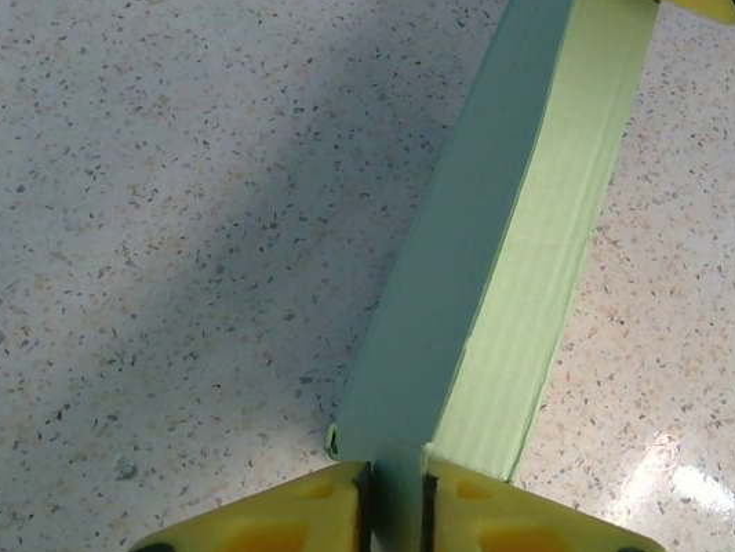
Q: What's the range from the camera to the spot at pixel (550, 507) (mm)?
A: ~70 mm
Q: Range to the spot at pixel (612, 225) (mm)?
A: ~245 mm
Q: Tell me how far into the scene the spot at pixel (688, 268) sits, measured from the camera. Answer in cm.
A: ~24.0 cm
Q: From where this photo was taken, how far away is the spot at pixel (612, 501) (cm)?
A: ~20.5 cm
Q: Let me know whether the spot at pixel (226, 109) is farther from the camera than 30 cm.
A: No
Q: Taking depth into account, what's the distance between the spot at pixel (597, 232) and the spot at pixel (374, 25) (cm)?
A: ~14.9 cm
